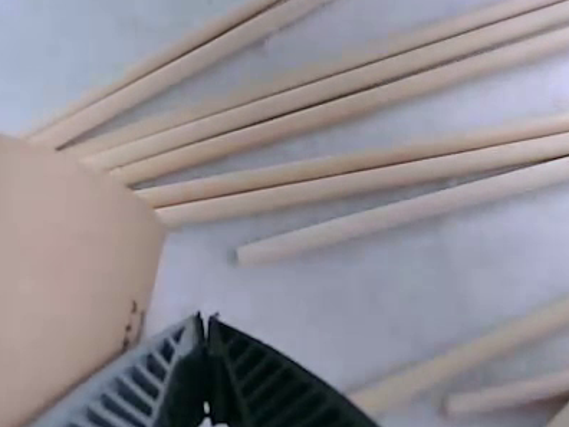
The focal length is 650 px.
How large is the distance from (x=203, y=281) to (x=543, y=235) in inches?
3.46

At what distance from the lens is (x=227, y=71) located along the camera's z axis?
0.620ft

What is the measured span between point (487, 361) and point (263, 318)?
0.180 ft

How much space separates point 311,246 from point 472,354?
0.153 ft

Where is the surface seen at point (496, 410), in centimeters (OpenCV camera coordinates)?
(4.9, 4.6, 15.6)

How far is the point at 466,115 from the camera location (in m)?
0.182

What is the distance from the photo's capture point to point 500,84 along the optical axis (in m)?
0.184

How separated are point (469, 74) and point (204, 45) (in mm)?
76

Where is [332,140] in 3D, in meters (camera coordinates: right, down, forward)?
(0.013, -0.020, 0.181)

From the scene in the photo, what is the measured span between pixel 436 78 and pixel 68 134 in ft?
0.344

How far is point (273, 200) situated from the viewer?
171mm

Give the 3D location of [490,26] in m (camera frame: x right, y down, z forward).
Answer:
(0.059, -0.053, 0.188)

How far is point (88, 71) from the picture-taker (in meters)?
0.189

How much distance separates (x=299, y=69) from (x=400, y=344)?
0.264 feet

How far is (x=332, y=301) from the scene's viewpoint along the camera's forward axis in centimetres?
16.6

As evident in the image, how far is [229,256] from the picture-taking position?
0.562 ft

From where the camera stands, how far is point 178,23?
7.61 inches

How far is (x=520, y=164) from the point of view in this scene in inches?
6.94
